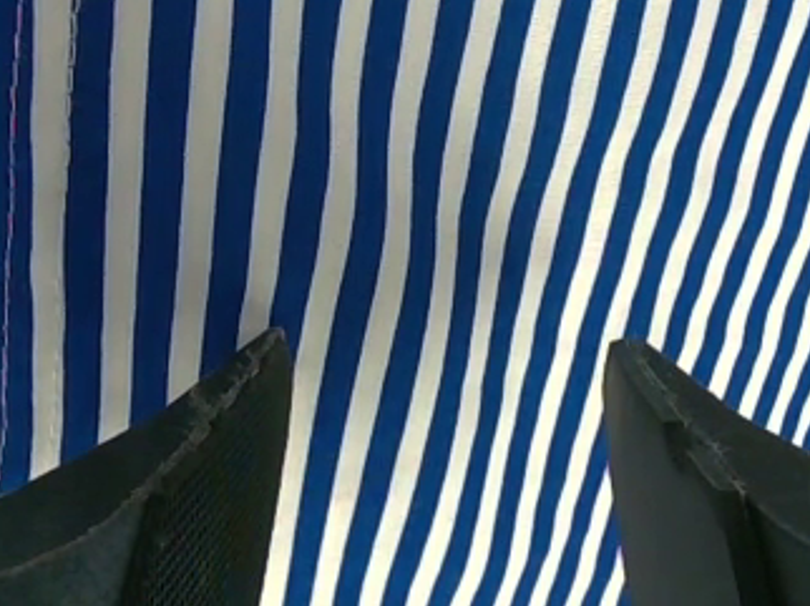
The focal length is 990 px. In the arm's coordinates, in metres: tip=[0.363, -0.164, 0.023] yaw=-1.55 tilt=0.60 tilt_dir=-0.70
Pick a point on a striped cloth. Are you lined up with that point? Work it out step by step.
Striped cloth: at (461, 3)
Spot straight below the gripper: (418, 316)
Gap right in the picture: about 0.007 m
Gap up in the picture: about 0.050 m
Picture right, in the arm's axes = (cos(yaw), sin(yaw)) = (cos(-1.55), sin(-1.55)) = (0.021, -1.000)
Picture up, in the arm's axes = (-sin(yaw), cos(yaw)) = (1.000, 0.021)
Move = gap right * picture right + gap up * picture up = 0.007 * (0.021, -1.000) + 0.050 * (1.000, 0.021) = (0.050, -0.006) m
Goal = tip + move = (0.363, -0.164) + (0.050, -0.006) = (0.413, -0.170) m
Length of the move = sqrt(0.050^2 + (-0.006)^2) = 0.050 m
Lined up (within 0.02 m)? 0.050 >= 0.02, so no
